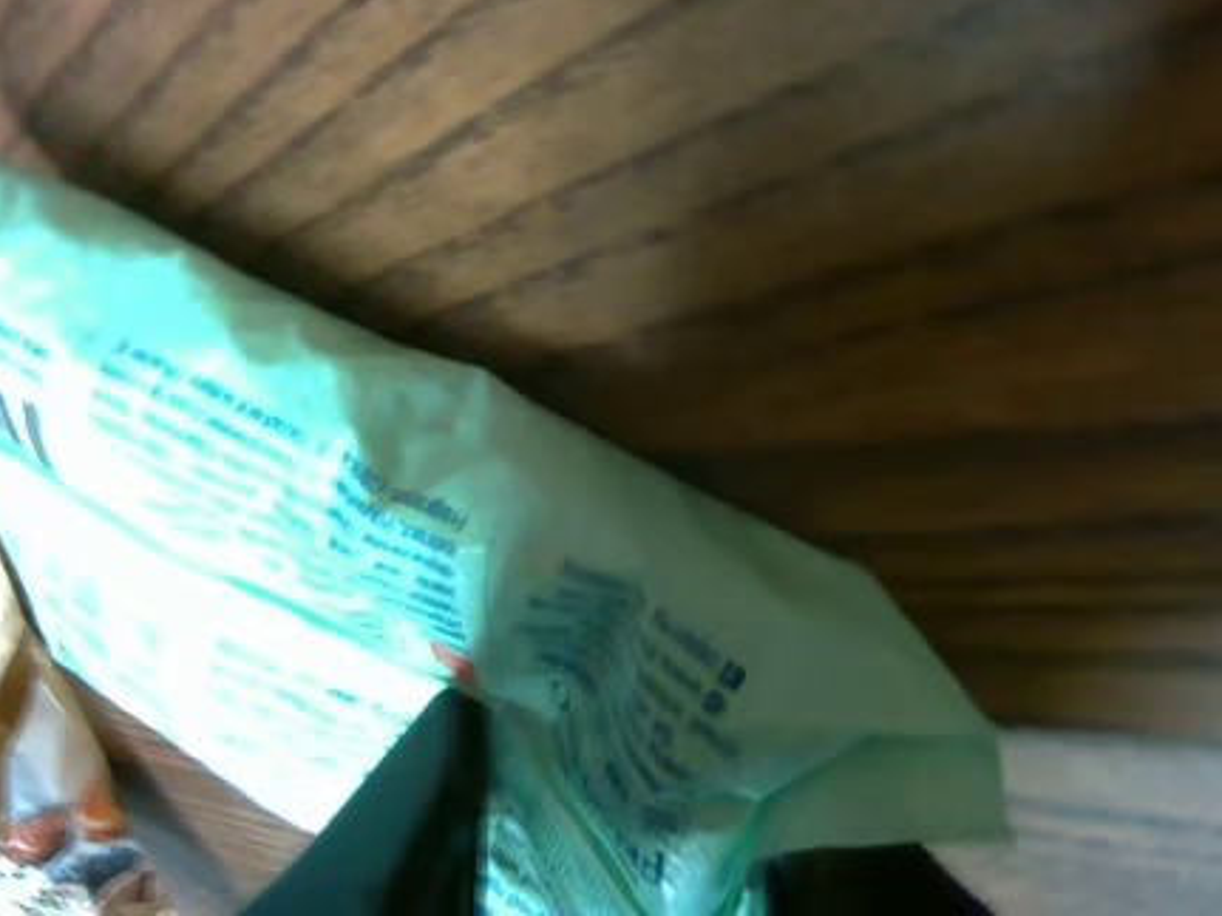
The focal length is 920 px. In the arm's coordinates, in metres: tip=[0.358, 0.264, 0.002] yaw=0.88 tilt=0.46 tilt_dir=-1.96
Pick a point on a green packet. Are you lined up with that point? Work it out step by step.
Green packet: pixel (318, 534)
Going straight down, the gripper lands at: (684, 671)
Error right in the picture ≈ -0.030 m
Error up in the picture ≈ 0.023 m
Picture right, in the arm's axes = (cos(yaw), sin(yaw)) = (cos(0.88), sin(0.88)) = (0.637, 0.771)
Picture up, in the arm's axes = (-sin(yaw), cos(yaw)) = (-0.771, 0.637)
Move = error right * picture right + error up * picture up = -0.030 * (0.637, 0.771) + 0.023 * (-0.771, 0.637) = (-0.037, -0.008) m
Goal = tip + move = (0.358, 0.264) + (-0.037, -0.008) = (0.321, 0.256) m
Length of the move = sqrt((-0.037)^2 + (-0.008)^2) = 0.038 m
Lined up (within 0.02 m)? 0.038 >= 0.02, so no
